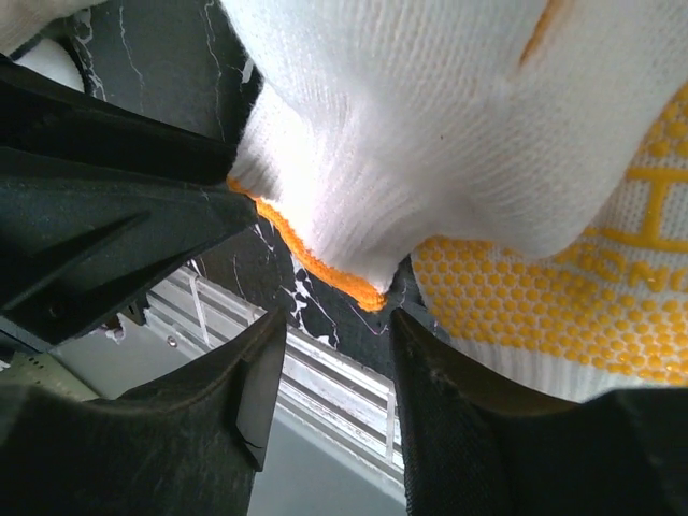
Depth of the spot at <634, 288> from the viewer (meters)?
0.099 meters.

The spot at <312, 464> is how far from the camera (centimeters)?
29.0 centimeters.

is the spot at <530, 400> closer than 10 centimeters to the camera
Yep.

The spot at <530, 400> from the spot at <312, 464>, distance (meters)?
0.255 meters.

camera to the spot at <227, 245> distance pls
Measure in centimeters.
21.3 centimeters.

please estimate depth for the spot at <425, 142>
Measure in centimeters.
8.8 centimeters.

